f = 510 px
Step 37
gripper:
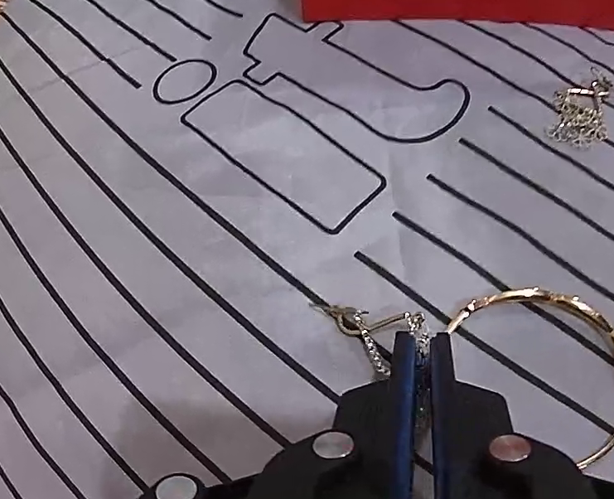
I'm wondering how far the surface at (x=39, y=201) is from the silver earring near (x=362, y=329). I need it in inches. 5.0
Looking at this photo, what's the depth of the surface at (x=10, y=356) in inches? 5.8
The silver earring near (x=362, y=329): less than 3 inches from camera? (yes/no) no
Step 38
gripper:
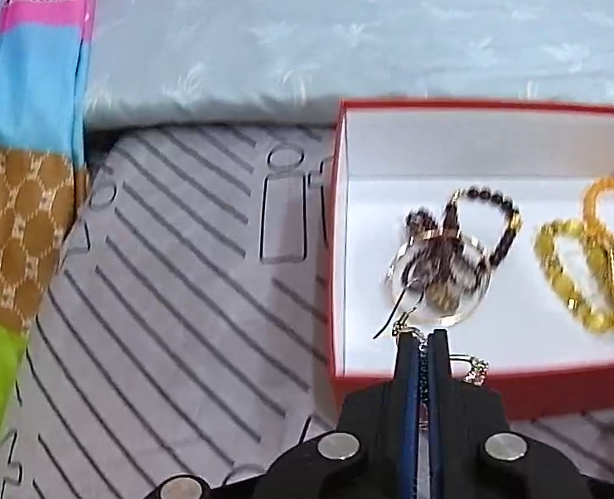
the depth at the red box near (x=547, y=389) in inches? 7.7
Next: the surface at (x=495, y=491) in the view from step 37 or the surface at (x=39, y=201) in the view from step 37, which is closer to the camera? surface at (x=495, y=491) in the view from step 37
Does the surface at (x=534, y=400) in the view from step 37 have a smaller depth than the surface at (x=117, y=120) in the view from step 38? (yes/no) yes
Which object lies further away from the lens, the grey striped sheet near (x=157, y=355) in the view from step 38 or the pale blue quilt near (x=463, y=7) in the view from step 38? pale blue quilt
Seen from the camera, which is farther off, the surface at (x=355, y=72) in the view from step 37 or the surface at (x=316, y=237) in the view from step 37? surface at (x=355, y=72) in the view from step 37
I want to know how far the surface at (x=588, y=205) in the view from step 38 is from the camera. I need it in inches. 12.1
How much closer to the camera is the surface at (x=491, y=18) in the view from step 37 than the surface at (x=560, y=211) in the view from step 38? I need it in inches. 4.8
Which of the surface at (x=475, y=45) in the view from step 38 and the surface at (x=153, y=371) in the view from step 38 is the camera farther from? surface at (x=475, y=45) in the view from step 38
